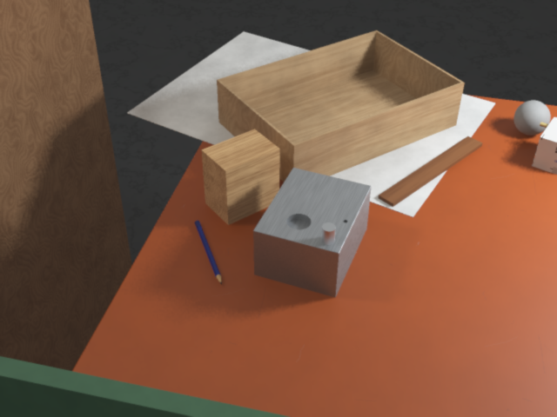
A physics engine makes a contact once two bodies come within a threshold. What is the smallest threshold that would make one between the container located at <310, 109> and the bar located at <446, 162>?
Approximately 40 millimetres
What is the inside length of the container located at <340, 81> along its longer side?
Approximately 324 millimetres
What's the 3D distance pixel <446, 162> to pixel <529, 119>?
Approximately 162 millimetres
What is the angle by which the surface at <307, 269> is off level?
Approximately 90°
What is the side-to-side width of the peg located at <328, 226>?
Approximately 16 millimetres
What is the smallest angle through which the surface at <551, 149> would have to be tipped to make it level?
Approximately 90°
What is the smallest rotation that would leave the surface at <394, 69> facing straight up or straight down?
Approximately 90°
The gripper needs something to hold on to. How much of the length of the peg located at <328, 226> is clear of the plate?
Approximately 22 millimetres
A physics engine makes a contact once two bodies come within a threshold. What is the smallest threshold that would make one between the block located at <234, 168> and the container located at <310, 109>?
Approximately 31 millimetres
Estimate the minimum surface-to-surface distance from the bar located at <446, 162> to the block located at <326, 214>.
Approximately 64 millimetres
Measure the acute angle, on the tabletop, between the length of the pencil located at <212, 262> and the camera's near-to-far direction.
Approximately 19°
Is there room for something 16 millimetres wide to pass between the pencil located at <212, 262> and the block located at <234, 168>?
Yes
